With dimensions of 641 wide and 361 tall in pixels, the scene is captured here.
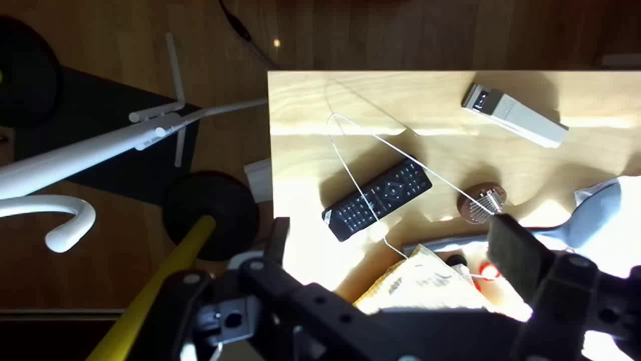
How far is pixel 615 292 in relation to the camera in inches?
4.38

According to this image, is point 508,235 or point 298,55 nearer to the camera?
point 508,235

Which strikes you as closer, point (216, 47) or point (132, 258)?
point (216, 47)

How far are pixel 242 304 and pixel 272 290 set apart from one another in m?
0.017

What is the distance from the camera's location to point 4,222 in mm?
1438

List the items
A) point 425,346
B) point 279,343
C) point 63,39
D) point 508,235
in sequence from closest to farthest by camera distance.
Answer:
point 425,346
point 279,343
point 508,235
point 63,39

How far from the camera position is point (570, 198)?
0.545 meters

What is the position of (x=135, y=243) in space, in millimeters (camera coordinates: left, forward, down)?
(749, 1469, 242)

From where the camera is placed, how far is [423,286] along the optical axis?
1.821 ft

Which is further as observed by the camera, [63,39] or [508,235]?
[63,39]

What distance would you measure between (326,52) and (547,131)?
88.7 centimetres

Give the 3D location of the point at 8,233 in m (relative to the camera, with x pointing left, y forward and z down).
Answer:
(1.242, 1.454, 0.197)

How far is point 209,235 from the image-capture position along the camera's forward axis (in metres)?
1.318

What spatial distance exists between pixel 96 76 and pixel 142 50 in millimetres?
191

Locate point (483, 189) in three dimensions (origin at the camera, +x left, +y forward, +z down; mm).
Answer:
(-230, 526, 8)

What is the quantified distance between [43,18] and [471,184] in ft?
4.571

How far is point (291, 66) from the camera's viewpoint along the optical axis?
123.8 cm

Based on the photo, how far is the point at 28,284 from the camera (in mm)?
1539

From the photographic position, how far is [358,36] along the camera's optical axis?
3.966ft

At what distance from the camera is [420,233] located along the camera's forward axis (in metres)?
0.569

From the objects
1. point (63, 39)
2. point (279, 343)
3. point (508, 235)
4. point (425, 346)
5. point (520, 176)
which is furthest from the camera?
point (63, 39)

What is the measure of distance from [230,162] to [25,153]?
0.735 m

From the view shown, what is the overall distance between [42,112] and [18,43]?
0.219m
